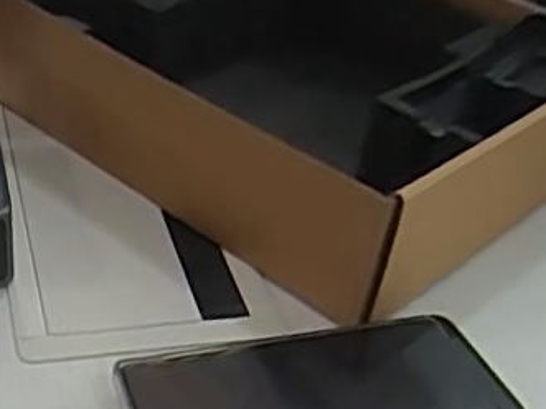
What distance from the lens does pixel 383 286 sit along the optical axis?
18.82 inches

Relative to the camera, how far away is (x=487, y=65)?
609 millimetres

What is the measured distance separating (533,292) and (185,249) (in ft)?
0.618

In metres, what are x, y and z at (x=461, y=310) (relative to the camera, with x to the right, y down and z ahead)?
(0.097, 0.056, 0.525)

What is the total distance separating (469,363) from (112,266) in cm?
18.2

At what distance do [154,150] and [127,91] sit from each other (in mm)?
64

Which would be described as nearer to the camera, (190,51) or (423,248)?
(423,248)

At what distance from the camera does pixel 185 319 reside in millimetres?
477

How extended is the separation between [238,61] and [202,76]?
33 mm

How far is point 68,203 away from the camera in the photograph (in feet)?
1.762

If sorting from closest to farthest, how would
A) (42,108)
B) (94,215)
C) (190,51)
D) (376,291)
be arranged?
(376,291), (94,215), (42,108), (190,51)

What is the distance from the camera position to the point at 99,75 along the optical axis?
522mm

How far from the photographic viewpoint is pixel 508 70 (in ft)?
2.025

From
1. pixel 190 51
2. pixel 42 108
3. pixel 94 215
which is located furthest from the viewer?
pixel 190 51

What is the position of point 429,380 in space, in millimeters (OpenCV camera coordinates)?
(69, 79, 448)

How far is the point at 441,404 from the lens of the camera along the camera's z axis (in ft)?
1.447

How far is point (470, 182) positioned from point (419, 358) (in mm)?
101

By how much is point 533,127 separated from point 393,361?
6.36 inches

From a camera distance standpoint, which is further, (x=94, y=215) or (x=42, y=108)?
(x=42, y=108)

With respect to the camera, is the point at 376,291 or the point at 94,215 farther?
the point at 94,215

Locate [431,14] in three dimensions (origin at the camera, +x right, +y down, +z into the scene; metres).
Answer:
(0.099, -0.121, 0.652)

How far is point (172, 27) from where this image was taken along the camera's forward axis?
2.163 ft

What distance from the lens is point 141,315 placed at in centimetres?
47.4
